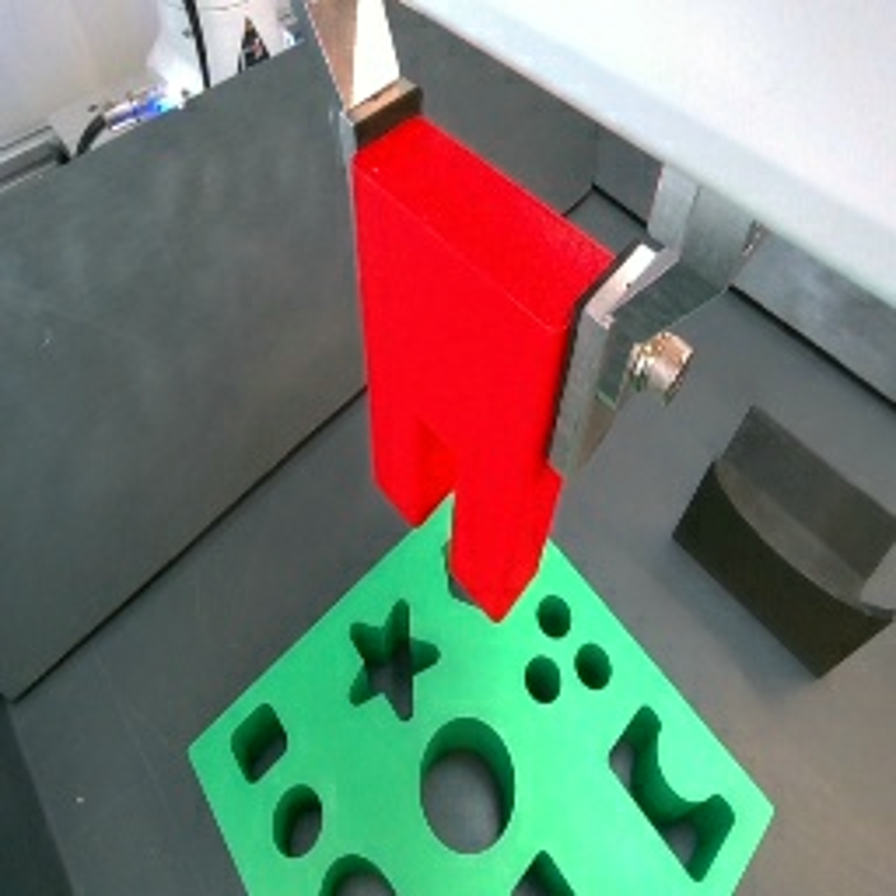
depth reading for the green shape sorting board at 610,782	296 millimetres.
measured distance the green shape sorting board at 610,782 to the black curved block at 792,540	176 millimetres.
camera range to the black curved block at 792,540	356 millimetres.
